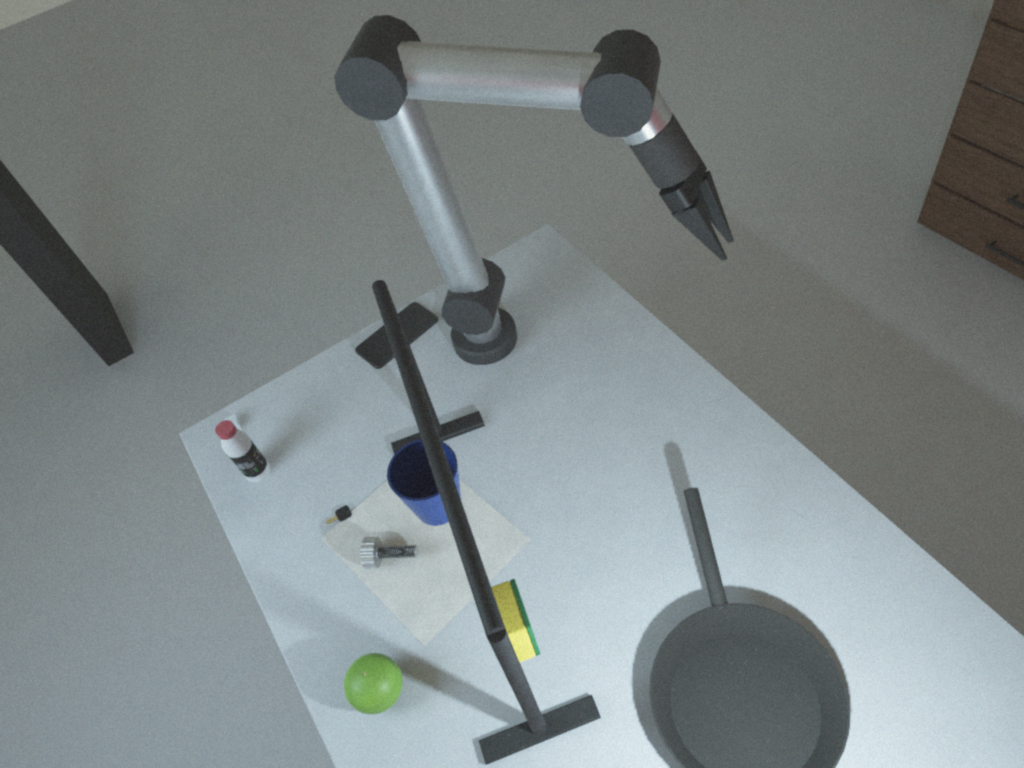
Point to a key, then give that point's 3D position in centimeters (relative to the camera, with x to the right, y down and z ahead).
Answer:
(341,514), at (-27.5, 21.1, 125.9)

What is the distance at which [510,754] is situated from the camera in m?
1.00

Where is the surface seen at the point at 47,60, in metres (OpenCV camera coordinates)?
(-2.350, -1.637, 3.947)

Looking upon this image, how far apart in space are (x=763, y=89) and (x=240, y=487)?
251.0 centimetres

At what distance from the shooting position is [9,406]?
2.51 m

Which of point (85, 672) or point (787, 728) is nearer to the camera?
point (787, 728)

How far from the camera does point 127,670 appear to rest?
190.9cm

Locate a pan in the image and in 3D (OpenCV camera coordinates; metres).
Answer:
[745, 683], at (0.305, 0.391, 1.018)

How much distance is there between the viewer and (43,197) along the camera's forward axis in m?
3.21

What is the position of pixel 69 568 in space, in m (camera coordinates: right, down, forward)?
(-1.197, 0.499, 2.110)

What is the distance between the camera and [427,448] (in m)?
0.86

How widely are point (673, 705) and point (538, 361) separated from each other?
0.62 metres

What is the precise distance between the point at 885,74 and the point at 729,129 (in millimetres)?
642

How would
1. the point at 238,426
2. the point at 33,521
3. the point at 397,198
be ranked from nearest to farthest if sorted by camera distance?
the point at 238,426
the point at 33,521
the point at 397,198

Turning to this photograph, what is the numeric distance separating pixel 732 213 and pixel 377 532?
71.58 inches

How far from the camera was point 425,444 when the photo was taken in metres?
0.87

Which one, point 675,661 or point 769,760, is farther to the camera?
point 675,661

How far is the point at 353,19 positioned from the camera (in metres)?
3.75

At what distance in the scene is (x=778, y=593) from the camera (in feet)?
3.56
